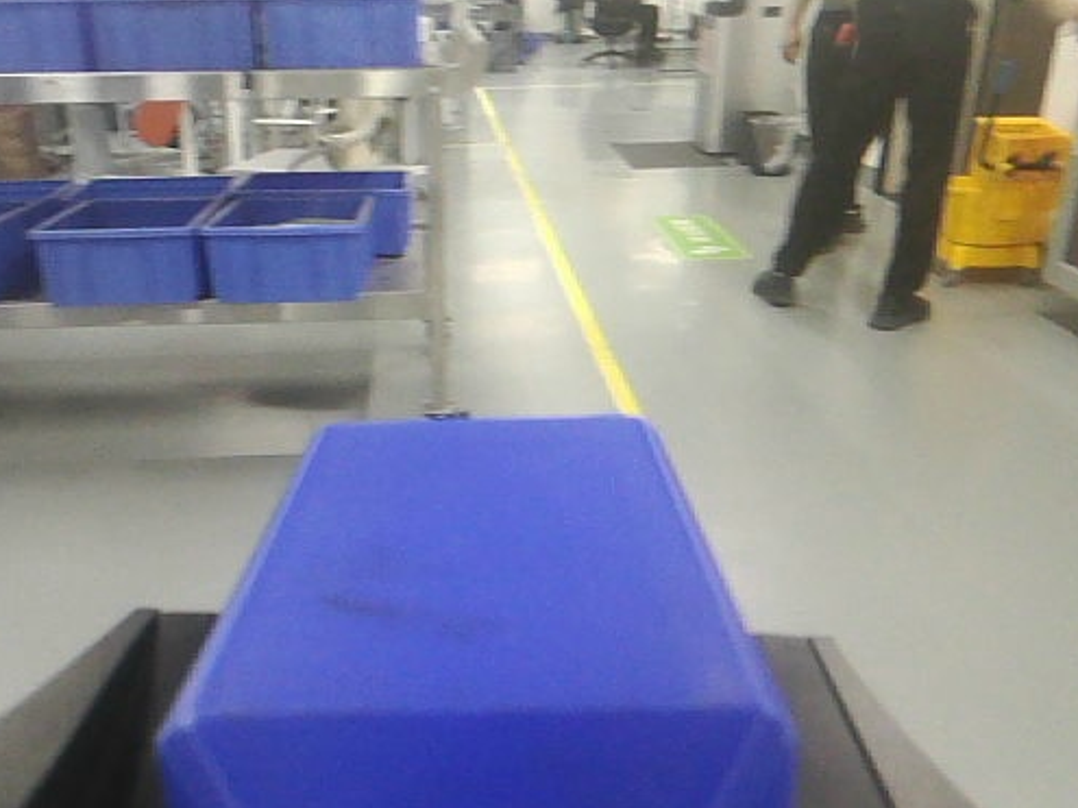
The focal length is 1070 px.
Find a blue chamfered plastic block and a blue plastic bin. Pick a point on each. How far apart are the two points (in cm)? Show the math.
Blue chamfered plastic block: pixel (480, 739), depth ≈ 7.4 cm
Blue plastic bin: pixel (275, 249), depth ≈ 222.9 cm
Gap across the image ≈ 59.1 cm
Depth gap = 222.9 - 7.4 = 215.5 cm
Total distance = sqrt(gap across the image^2 + depth gap^2) = sqrt(59.1^2 + 215.5^2) = 223.5 cm
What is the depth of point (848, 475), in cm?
233.5
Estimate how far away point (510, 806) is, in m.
0.071
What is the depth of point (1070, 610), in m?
1.857
